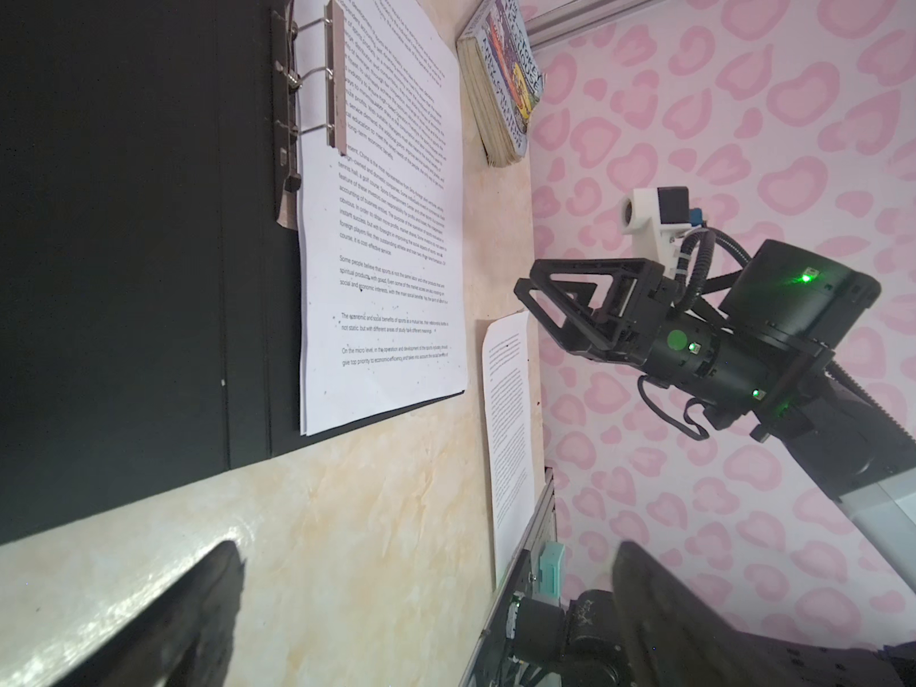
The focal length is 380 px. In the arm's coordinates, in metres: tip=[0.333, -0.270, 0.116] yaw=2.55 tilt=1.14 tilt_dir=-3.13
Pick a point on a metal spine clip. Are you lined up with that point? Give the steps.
Metal spine clip: at (287, 79)
Where the gripper would land if lowered straight down: (171, 500)
Error right in the picture: about 0.038 m
Error up in the picture: about 0.177 m
Picture right, in the arm's axes = (cos(yaw), sin(yaw)) = (cos(2.55), sin(2.55)) = (-0.830, 0.558)
Picture up, in the arm's axes = (-sin(yaw), cos(yaw)) = (-0.558, -0.830)
Move = error right * picture right + error up * picture up = 0.038 * (-0.830, 0.558) + 0.177 * (-0.558, -0.830) = (-0.130, -0.126) m
Target = tip + move = (0.333, -0.270) + (-0.130, -0.126) = (0.203, -0.396) m
Length of the move = sqrt((-0.130)^2 + (-0.126)^2) = 0.181 m
Lined up (within 0.02 m)? 0.181 >= 0.02, so no
